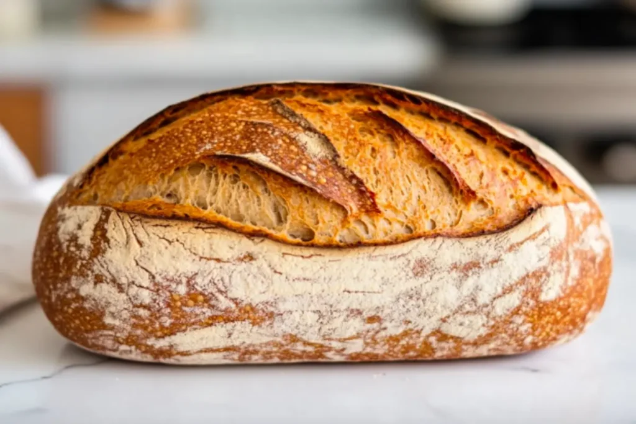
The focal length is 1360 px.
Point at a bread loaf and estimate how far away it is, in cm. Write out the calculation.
Position in the image: (322, 234)
Opposite edges: (37, 243), (607, 230)
Apparent span = √((607 − 37)² + (243 − 230)²) = 570 px
Physical span ≈ 26.0 cm
Distance from the camera = focal length × physical span / apparent span = 1360 × 26.0 / 570 = 62.0 cm
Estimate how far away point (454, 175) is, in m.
0.63
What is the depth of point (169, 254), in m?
0.61
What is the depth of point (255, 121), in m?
0.63
